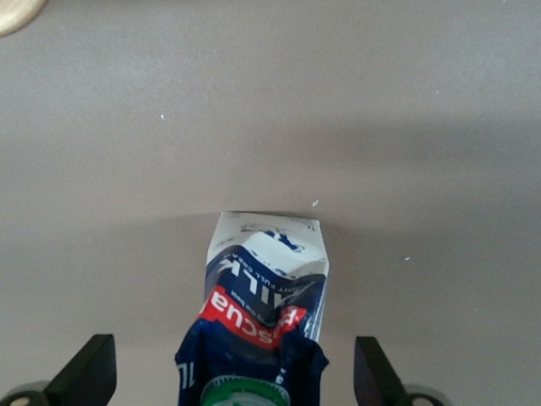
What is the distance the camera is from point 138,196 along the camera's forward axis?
1.036 feet

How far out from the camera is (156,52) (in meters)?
0.291

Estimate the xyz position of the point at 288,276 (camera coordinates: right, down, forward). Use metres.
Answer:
(0.009, 0.037, 0.208)

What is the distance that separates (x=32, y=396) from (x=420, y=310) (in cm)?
29.7

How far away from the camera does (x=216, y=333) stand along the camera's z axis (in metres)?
0.144

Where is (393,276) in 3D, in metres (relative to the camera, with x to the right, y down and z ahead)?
(0.097, 0.058, 0.330)

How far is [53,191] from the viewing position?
0.315 metres

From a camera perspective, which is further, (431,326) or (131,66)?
(431,326)

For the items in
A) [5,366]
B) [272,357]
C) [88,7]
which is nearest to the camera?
[272,357]

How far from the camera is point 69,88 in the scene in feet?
0.974

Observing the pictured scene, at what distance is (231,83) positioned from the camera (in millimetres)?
296

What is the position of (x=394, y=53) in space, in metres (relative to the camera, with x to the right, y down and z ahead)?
(0.086, -0.104, 0.290)

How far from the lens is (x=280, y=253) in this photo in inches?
8.94

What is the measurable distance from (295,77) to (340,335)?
0.685ft

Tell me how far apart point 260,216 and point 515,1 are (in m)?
0.228

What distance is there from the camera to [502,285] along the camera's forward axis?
331 mm

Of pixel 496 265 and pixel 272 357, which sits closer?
pixel 272 357

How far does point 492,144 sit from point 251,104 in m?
0.178

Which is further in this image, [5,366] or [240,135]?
[5,366]

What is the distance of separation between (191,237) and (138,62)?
0.443 feet

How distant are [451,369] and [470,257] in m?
0.101

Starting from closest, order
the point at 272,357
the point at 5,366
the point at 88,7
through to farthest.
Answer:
the point at 272,357, the point at 88,7, the point at 5,366

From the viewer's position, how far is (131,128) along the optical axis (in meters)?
0.304
